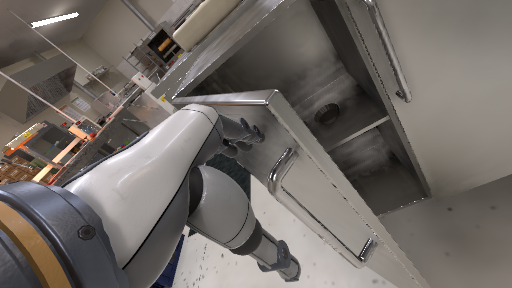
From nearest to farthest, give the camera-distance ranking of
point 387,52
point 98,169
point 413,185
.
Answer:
point 98,169 < point 387,52 < point 413,185

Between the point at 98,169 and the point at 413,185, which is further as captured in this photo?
the point at 413,185

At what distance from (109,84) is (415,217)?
22.376 ft

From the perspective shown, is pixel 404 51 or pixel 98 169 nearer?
pixel 98 169

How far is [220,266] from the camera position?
126.4 cm

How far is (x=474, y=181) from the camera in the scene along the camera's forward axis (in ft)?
2.14

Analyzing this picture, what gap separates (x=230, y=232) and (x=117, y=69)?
757.0 centimetres

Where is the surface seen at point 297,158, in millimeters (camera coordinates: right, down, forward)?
(43, 15, 228)

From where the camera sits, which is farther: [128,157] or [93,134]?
[93,134]

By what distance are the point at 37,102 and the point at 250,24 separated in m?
5.29

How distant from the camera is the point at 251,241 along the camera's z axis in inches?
4.60

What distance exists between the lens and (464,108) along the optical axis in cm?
50.2

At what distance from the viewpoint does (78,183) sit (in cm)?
7.2

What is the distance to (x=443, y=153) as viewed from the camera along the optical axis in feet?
1.92

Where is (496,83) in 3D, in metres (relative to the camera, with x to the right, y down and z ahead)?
(0.505, -0.127, 0.466)

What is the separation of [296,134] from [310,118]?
579 mm

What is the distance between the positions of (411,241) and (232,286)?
2.764 ft

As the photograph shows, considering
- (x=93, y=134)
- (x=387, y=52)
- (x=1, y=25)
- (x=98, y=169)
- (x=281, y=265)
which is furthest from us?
(x=1, y=25)

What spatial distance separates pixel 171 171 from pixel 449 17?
53.3 centimetres

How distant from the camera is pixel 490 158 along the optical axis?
1.961 ft

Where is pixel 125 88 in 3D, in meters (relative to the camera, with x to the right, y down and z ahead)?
(-2.015, -0.857, 3.425)

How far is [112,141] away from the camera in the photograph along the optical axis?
427.0cm

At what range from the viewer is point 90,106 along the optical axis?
4.96 m
